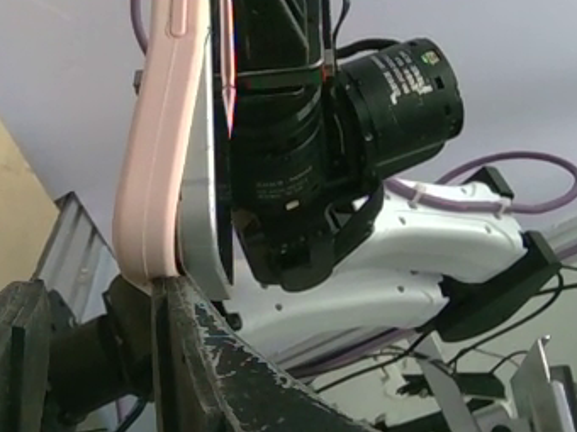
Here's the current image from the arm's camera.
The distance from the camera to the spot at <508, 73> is 785 mm.
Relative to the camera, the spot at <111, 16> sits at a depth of 708 mm.
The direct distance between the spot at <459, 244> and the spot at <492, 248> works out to 31 mm.
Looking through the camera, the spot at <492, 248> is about 554 mm away.
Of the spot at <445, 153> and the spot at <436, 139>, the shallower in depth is the spot at <436, 139>.
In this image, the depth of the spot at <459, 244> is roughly 537 mm.
